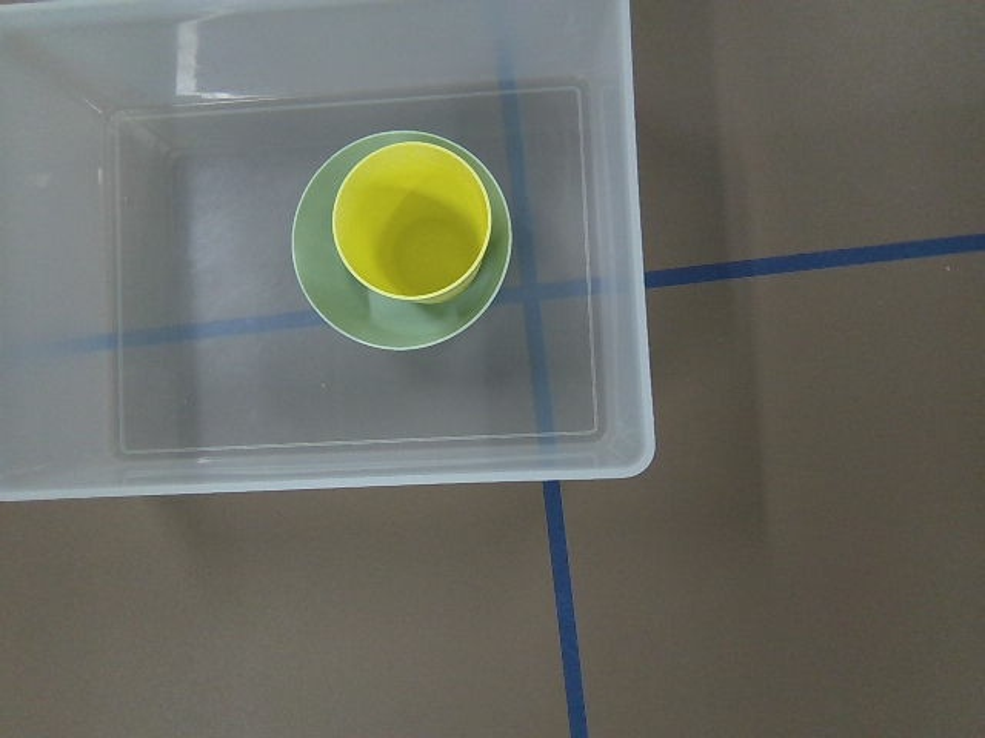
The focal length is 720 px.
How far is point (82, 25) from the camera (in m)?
0.354
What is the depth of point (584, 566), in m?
0.414
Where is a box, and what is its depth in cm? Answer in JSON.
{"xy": [634, 308], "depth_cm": 32.5}
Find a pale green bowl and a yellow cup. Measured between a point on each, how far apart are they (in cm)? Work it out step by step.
Pale green bowl: pixel (404, 323), depth ≈ 40.4 cm
Yellow cup: pixel (413, 220), depth ≈ 41.6 cm
Offset across the image ≈ 6.1 cm
Depth offset = 41.6 - 40.4 = 1.2 cm
Distance = √(offset across the image² + depth offset²) = √(6.1² + 1.2²) = 6.2 cm
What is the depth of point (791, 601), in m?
0.407
